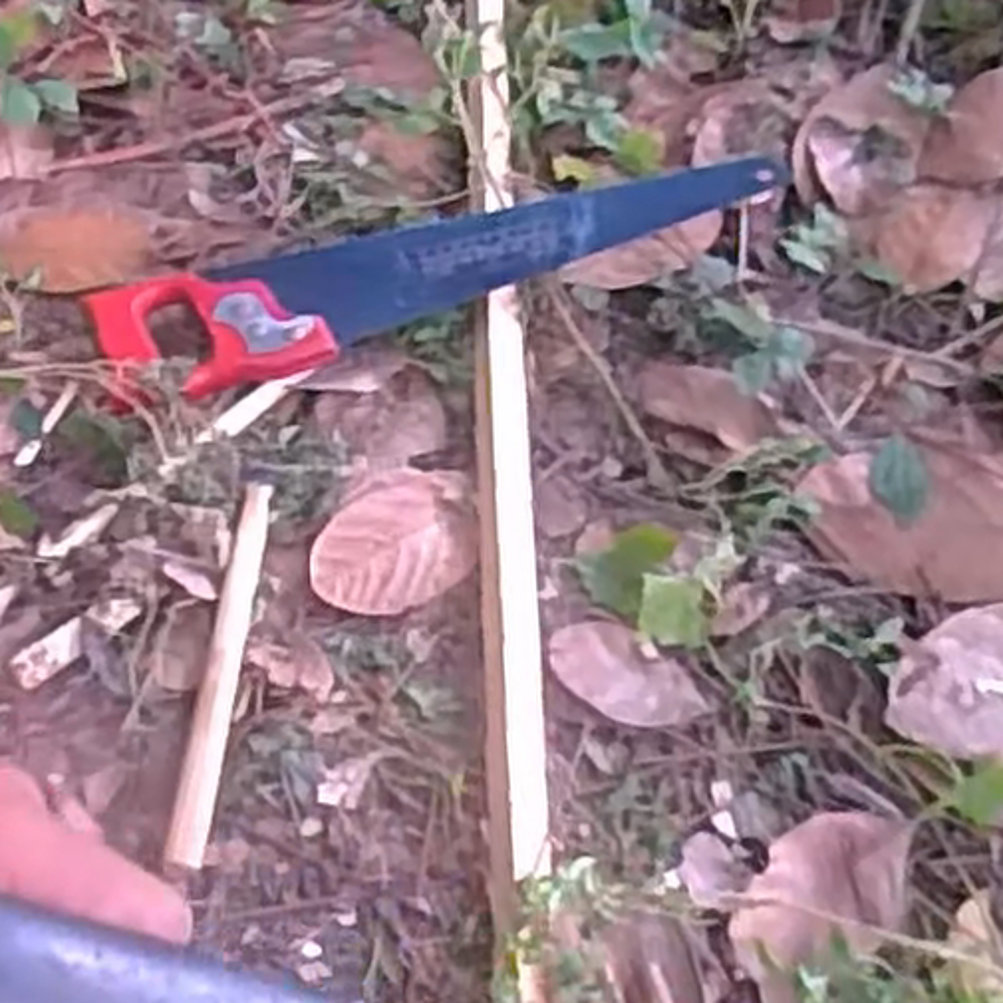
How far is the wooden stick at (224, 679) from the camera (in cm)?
70.4
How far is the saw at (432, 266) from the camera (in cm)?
83.7
